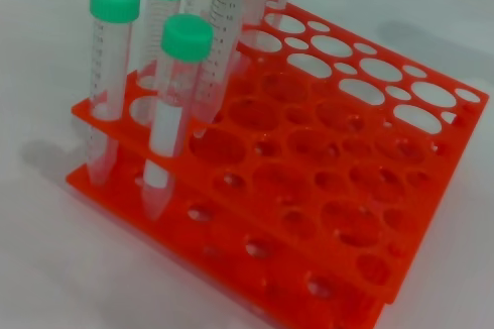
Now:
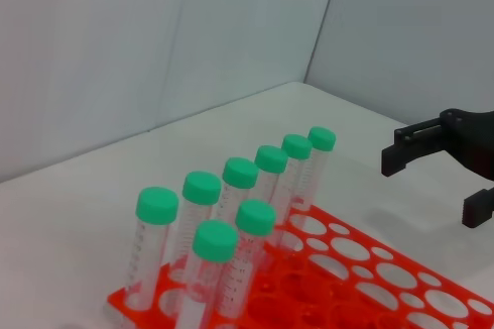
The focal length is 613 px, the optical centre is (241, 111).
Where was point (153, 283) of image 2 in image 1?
[121, 91]
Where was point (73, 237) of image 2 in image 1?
[30, 52]
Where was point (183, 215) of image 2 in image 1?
[148, 14]
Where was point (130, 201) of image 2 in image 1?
hidden
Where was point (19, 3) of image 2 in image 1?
out of view
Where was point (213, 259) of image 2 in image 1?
[186, 59]
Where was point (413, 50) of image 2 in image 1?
out of view
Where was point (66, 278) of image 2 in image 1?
[27, 94]
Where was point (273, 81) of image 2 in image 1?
out of view
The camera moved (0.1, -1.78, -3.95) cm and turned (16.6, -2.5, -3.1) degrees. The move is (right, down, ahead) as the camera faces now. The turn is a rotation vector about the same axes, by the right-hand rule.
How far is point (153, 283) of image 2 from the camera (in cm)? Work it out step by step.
Same point in image 1: (121, 91)
Lens distortion: small
Without the rotation = (121, 91) rotated by (-16.6, 2.5, 3.1) degrees = (142, 266)
Parallax in y = 266 − 283 = -17 px
Pixels from centre = 266 − 111 = 155 px
Depth = (focal length × move down − pixels from centre × move ahead) ÷ parallax = (613 × (-1.78) − 155 × (-3.95)) ÷ (-17) = (-1091.14 − (-612.25)) ÷ (-17) = -478.89 ÷ (-17) = 28.2 cm
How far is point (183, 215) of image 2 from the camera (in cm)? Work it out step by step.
Same point in image 1: (148, 14)
Lens distortion: small
Without the rotation = (148, 14) rotated by (-16.6, 2.5, 3.1) degrees = (176, 189)
Parallax in y = 189 − 215 = -26 px
Pixels from centre = 189 − 111 = 78 px
Depth = (focal length × move down − pixels from centre × move ahead) ÷ parallax = (613 × (-1.78) − 78 × (-3.95)) ÷ (-26) = (-1091.14 − (-308.1)) ÷ (-26) = -783.04 ÷ (-26) = 30.1 cm
